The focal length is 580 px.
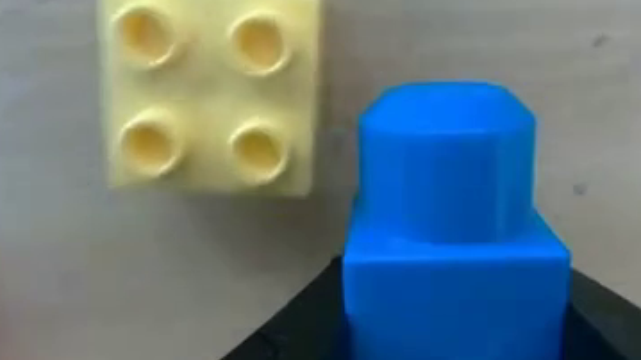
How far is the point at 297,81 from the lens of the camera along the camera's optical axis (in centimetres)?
9.0

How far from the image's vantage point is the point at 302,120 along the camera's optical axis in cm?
9.1

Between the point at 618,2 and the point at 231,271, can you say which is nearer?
the point at 618,2

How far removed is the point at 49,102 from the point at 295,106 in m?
0.052

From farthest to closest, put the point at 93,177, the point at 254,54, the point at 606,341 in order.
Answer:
the point at 93,177 → the point at 254,54 → the point at 606,341

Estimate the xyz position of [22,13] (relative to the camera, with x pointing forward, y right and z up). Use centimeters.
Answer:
(11.0, -5.2, 2.9)

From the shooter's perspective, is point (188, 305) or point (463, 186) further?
point (188, 305)

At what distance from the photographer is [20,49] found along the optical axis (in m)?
0.112

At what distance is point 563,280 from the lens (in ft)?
0.256

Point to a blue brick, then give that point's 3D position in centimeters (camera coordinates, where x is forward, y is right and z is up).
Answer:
[454, 302], at (7.9, 1.9, -1.7)

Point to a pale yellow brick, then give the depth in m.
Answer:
(209, 84), 0.091 m

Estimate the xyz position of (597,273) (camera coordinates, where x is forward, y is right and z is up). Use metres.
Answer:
(0.116, 0.059, -0.020)

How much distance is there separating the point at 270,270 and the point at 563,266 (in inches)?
2.43

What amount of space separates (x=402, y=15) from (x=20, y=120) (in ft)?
0.240

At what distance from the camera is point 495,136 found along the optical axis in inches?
3.10

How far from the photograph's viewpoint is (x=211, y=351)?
127mm

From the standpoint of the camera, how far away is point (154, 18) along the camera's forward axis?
88 millimetres

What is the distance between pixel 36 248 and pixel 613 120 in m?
0.116

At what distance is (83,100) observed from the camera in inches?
4.48
